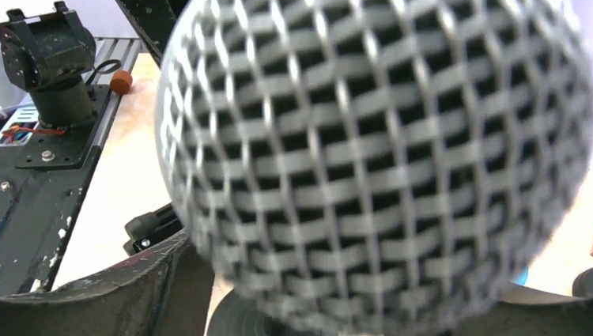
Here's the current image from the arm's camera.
The spot at pixel (150, 239) and the spot at pixel (56, 128) differ in depth, and the closer of them is the spot at pixel (150, 239).
In camera coordinates, the spot at pixel (65, 77) has a depth of 42.4 centimetres.
Along the optical axis, the spot at pixel (13, 130) is offset behind the spot at pixel (88, 245) by 11.3 centimetres.
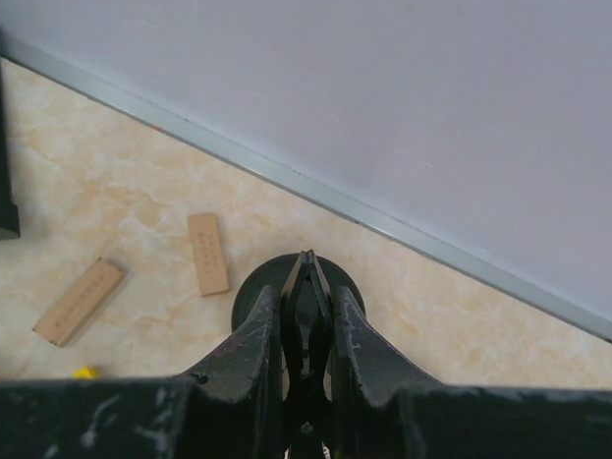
The spot at pixel (529, 49) and the spot at pixel (73, 205) differ in depth, and the closer of them is the spot at pixel (529, 49).
In camera coordinates, the spot at pixel (549, 302) has a depth of 48.6 centimetres.
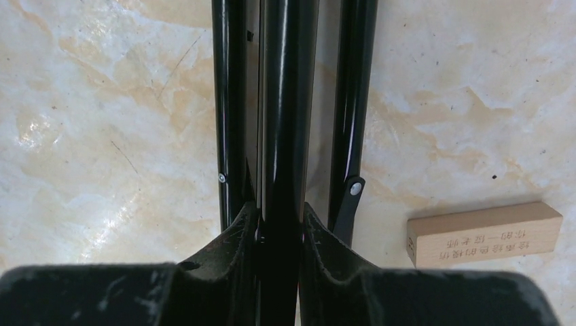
The spot at pixel (549, 102) and the spot at pixel (365, 56) differ in depth, and the closer of them is the spot at pixel (365, 56).
In camera coordinates, the spot at pixel (174, 229) has a depth of 17.0 centimetres.
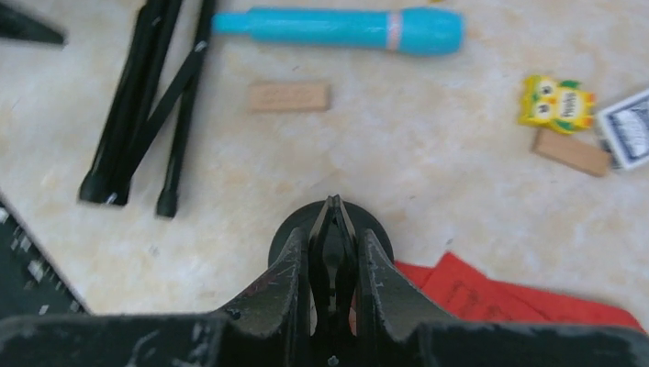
In camera coordinates, the spot at pixel (239, 261) has a depth of 38.0 centimetres.
